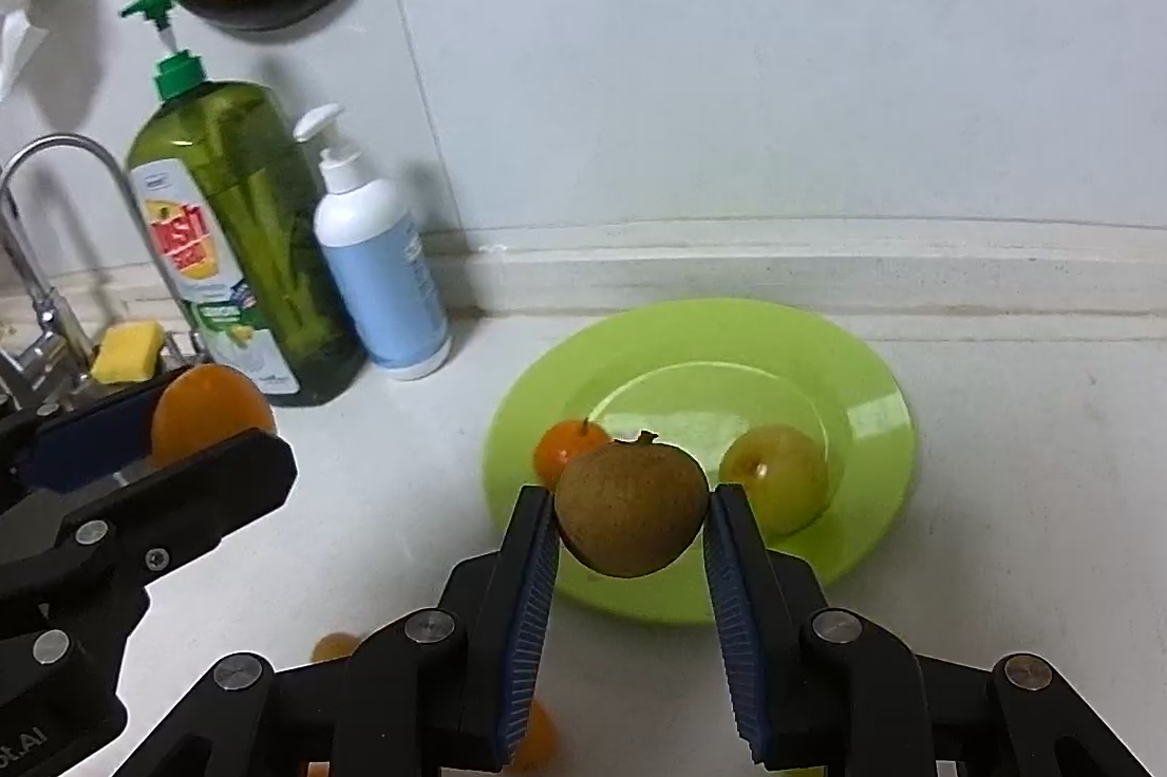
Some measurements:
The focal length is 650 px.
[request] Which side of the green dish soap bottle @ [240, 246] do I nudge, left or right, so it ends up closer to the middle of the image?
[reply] left
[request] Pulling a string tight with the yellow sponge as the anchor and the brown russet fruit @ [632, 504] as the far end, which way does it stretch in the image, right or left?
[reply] right
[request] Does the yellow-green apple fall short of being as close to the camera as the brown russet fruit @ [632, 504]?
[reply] yes
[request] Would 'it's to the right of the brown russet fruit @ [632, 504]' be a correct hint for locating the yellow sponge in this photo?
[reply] no
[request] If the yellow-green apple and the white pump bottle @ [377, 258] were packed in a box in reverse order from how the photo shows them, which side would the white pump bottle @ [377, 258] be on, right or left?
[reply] right
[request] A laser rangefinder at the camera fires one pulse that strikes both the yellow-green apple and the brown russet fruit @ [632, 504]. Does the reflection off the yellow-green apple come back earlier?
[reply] no
